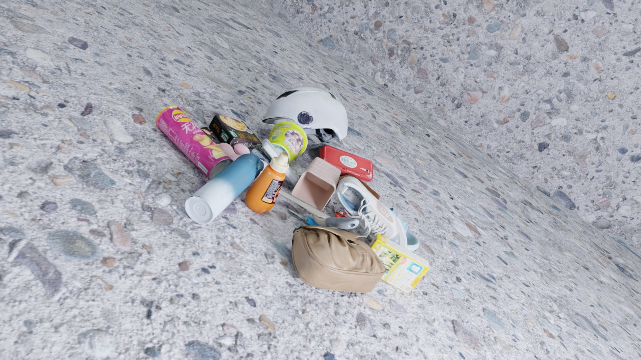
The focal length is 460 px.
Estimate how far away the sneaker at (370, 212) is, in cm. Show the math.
Opposite edges: (337, 182), (406, 247)
Physical span across the view ≈ 23.4 cm
Span in pixels = √((406 - 337)² + (247 - 182)²) = 95 px
Depth = focal length × physical span / span in pixels = 460 × 23.4 / 95 = 113.3 cm
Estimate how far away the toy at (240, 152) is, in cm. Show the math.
Opposite edges: (218, 145), (267, 164)
Physical span across the view ≈ 12.8 cm
Span in pixels = √((267 - 218)² + (164 - 145)²) = 53 px
Depth = focal length × physical span / span in pixels = 460 × 12.8 / 53 = 111.1 cm
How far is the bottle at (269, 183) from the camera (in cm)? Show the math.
Opposite edges: (284, 152), (256, 212)
Physical span across the view ≈ 14.6 cm
Span in pixels = √((284 - 256)² + (212 - 152)²) = 66 px
Depth = focal length × physical span / span in pixels = 460 × 14.6 / 66 = 101.8 cm
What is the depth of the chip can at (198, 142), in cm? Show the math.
Opposite edges: (161, 110), (221, 171)
Physical span across the view ≈ 19.7 cm
Span in pixels = √((221 - 161)² + (171 - 110)²) = 86 px
Depth = focal length × physical span / span in pixels = 460 × 19.7 / 86 = 105.4 cm
